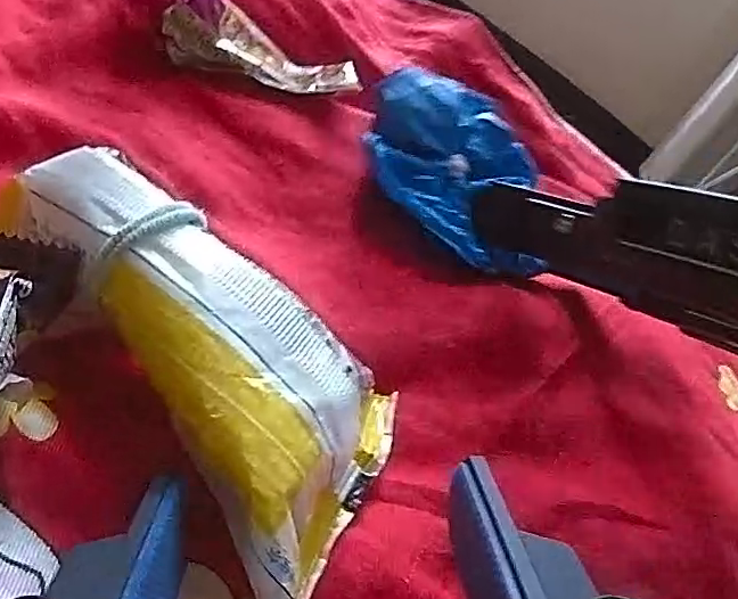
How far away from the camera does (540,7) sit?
1.378 m

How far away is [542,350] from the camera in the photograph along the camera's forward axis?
197mm

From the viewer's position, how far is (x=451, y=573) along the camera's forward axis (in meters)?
0.141

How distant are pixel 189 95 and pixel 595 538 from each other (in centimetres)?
17.0

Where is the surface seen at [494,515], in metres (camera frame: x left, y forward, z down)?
(-0.019, 0.101, 0.032)

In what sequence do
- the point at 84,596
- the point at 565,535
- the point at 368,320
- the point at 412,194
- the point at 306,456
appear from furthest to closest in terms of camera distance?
1. the point at 412,194
2. the point at 368,320
3. the point at 565,535
4. the point at 306,456
5. the point at 84,596

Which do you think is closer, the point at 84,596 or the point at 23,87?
the point at 84,596

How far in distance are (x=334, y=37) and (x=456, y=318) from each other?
123 mm

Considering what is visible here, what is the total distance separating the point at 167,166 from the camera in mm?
180

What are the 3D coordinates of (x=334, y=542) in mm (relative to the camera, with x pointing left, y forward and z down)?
(6, 135, 49)

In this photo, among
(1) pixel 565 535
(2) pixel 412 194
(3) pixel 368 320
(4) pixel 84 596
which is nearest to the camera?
(4) pixel 84 596

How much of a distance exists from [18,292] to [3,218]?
0.027 metres

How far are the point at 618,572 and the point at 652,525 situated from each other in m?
0.023

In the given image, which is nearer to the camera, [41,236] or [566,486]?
[41,236]

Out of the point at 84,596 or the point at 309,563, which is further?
the point at 309,563

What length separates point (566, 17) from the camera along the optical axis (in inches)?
53.60

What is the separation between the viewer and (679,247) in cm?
13.7

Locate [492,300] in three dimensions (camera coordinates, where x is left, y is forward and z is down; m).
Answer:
(-0.036, 0.200, 0.000)

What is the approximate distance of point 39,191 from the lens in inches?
5.10

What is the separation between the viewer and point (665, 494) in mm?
184

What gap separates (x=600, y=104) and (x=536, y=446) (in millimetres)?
1404

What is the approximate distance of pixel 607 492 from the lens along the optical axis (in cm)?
17.5

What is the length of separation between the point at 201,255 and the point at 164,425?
0.034 meters
